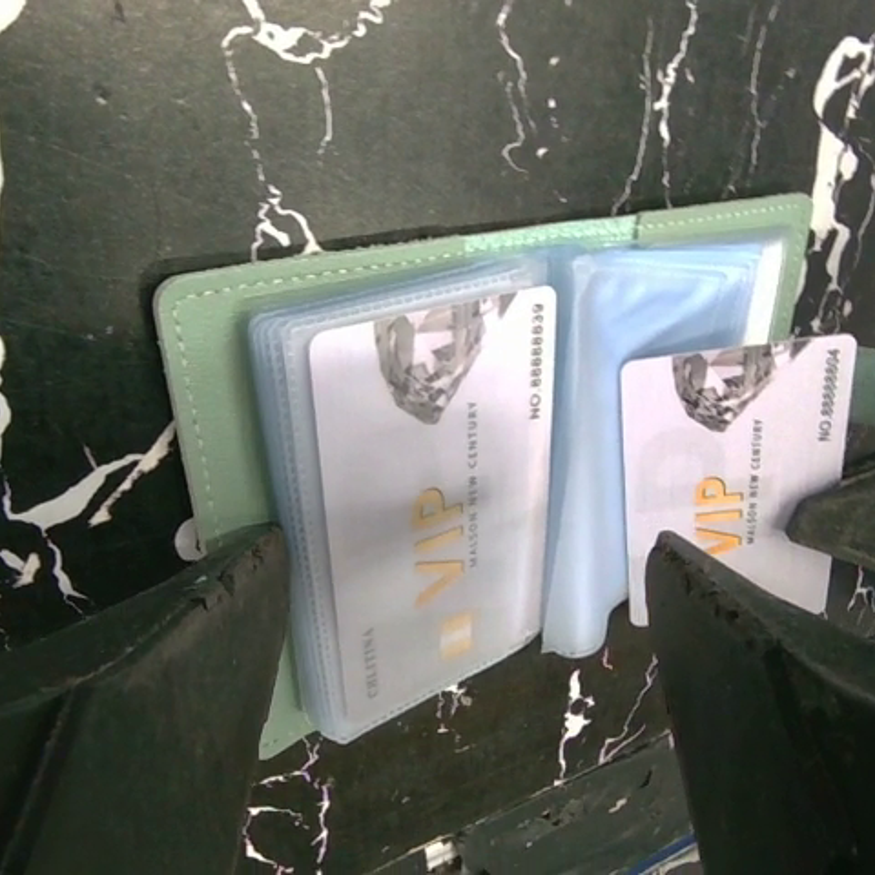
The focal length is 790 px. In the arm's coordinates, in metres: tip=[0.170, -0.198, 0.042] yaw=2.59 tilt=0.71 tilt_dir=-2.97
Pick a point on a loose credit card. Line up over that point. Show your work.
Loose credit card: at (730, 465)
Where the gripper would land: (430, 509)
Gap right in the picture ≈ 0.078 m
Gap up in the picture ≈ -0.007 m (measured parallel to the ground, though from here the point appears above the landing spot)
Picture right, in the arm's axes = (cos(yaw), sin(yaw)) = (cos(2.59), sin(2.59)) = (-0.852, 0.524)
Picture up, in the arm's axes = (-sin(yaw), cos(yaw)) = (-0.524, -0.852)
Move = gap right × picture right + gap up × picture up = 0.078 × (-0.852, 0.524) + (-0.007) × (-0.524, -0.852) = (-0.063, 0.047) m
Target = tip + move = (0.170, -0.198) + (-0.063, 0.047) = (0.107, -0.151) m
Distance to move = √((-0.063)² + 0.047²) = 0.079 m
Already lined up (within 0.02 m)? 0.079 ≥ 0.02, so no
